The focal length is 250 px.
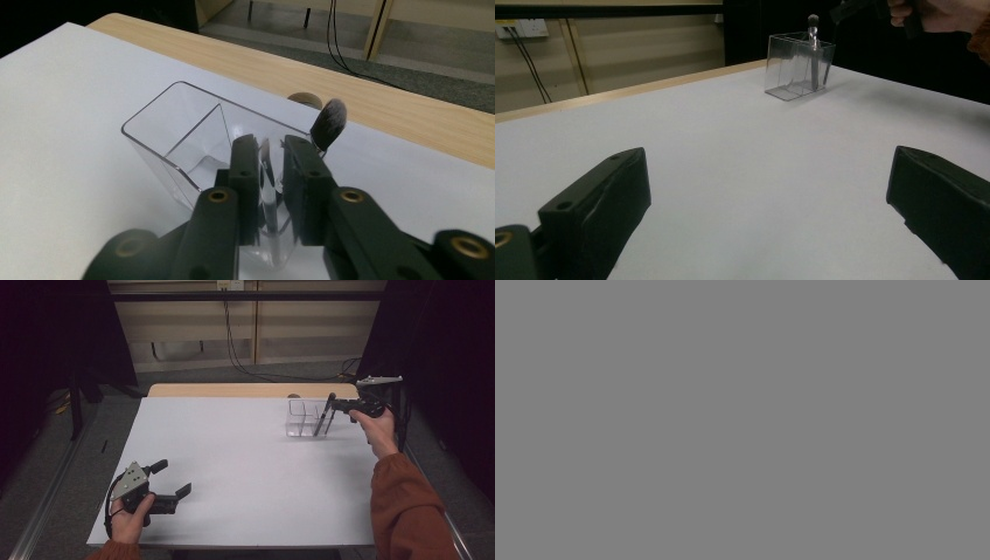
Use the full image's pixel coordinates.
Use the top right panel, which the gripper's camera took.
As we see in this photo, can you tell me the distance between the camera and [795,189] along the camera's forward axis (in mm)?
254

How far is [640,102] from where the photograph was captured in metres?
0.41

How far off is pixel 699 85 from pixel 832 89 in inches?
10.30

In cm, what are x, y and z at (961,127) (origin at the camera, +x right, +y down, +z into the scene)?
(34.2, -2.0, 39.3)

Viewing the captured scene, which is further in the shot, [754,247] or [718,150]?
[718,150]

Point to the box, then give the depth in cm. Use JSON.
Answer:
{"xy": [795, 67], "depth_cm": 41.8}

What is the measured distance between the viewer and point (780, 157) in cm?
30.1

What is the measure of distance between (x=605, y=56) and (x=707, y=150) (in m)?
1.35

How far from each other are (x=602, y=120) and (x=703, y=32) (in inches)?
60.56

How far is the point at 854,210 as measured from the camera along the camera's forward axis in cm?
23.4

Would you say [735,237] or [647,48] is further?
[647,48]

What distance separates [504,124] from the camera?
32.6cm

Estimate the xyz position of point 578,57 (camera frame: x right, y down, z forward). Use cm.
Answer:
(-82.7, -41.6, 126.4)

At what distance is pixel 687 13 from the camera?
46.73 inches

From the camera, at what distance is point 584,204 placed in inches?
2.27

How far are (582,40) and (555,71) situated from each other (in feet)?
0.66

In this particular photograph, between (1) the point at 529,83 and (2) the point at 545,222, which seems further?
(1) the point at 529,83

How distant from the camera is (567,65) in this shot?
124.3 centimetres
